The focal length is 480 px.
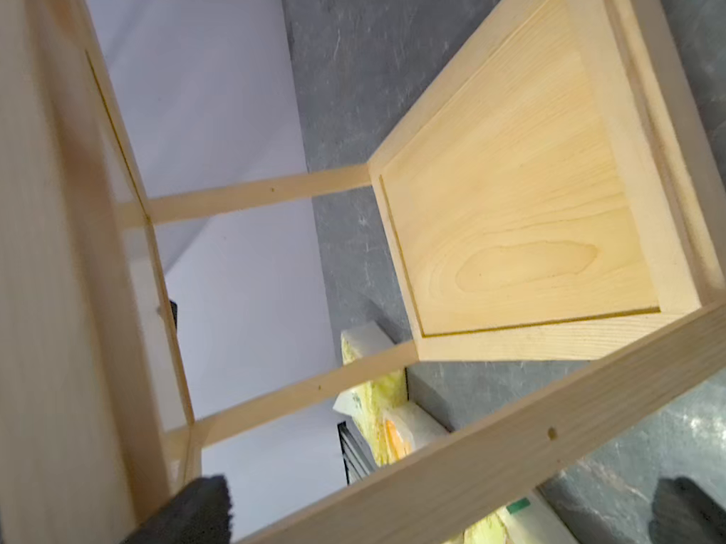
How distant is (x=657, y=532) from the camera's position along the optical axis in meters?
0.088

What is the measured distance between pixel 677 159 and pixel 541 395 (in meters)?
0.103

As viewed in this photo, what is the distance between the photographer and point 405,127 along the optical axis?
35.5cm

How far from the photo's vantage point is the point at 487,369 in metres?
0.373

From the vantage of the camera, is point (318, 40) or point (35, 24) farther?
point (318, 40)

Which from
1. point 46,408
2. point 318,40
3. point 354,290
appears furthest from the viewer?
point 354,290

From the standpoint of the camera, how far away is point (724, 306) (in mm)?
159

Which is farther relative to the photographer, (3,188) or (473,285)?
(473,285)

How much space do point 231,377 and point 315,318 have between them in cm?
15.2

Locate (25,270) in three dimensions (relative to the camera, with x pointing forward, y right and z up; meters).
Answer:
(0.102, -0.063, 0.001)

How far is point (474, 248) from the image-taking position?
0.320 meters

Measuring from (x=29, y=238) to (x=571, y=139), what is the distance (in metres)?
0.208

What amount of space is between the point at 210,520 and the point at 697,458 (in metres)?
0.223

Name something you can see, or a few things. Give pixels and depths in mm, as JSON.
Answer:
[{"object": "shelf", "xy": [524, 190], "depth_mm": 258}]

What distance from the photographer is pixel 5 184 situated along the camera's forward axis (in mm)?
102

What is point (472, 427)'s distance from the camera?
0.422 feet

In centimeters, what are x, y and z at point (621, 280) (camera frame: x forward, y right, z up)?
(20.8, 12.1, -0.4)

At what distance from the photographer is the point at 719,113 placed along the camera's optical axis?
0.540 ft
